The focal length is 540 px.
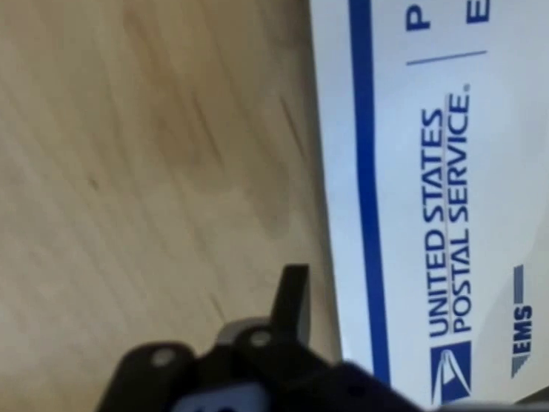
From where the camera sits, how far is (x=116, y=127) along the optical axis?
148mm

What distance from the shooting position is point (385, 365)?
7.08 inches

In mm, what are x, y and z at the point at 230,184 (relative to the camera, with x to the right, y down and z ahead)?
(-12, -6, 164)

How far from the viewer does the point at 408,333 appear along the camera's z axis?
0.18 m

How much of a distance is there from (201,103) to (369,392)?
0.314 ft

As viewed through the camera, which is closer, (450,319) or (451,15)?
(451,15)

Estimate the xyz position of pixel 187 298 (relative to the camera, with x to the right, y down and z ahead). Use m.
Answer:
(-0.026, 0.028, 0.169)

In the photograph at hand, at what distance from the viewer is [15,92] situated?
138mm

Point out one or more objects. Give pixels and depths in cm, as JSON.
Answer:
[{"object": "paper", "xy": [533, 118], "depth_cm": 17.5}]

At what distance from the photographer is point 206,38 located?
0.15 m

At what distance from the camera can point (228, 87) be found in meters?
0.16

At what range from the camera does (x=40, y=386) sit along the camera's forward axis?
16.0cm

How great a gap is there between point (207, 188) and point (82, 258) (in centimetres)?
3.8

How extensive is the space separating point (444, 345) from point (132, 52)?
0.14 metres

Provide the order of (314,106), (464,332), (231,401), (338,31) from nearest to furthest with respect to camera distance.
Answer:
(231,401), (338,31), (314,106), (464,332)

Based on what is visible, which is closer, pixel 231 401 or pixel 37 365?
pixel 231 401

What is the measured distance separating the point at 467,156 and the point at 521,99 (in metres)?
0.03

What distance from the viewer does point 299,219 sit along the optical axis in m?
0.18
